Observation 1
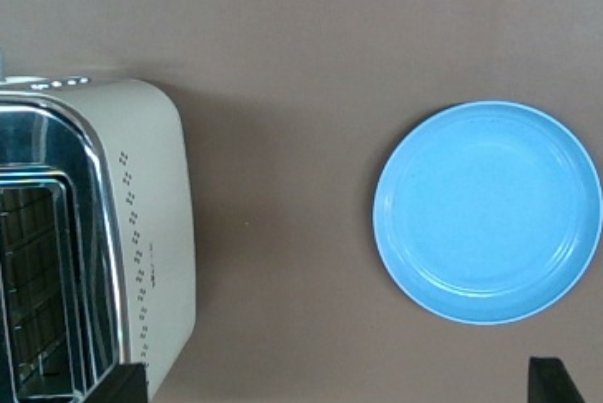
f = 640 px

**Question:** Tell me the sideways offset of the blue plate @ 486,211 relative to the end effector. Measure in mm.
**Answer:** 101 millimeters right.

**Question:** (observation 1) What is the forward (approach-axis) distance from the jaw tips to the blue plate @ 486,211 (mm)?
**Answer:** 400 millimeters.

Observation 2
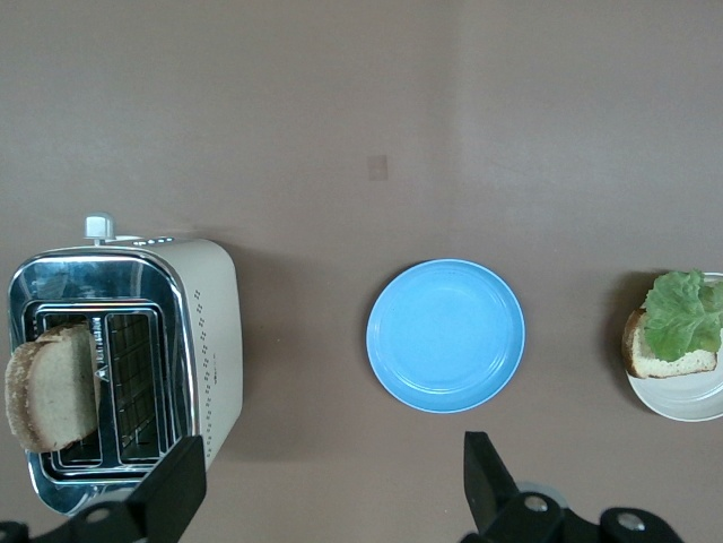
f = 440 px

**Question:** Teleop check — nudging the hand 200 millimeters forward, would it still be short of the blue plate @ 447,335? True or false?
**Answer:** True.

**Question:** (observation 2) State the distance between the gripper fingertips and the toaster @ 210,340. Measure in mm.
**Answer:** 298 millimeters.

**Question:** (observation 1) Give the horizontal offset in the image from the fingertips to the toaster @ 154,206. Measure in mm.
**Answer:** 152 millimeters left.

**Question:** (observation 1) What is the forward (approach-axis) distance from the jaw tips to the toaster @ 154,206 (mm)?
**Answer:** 290 millimeters.

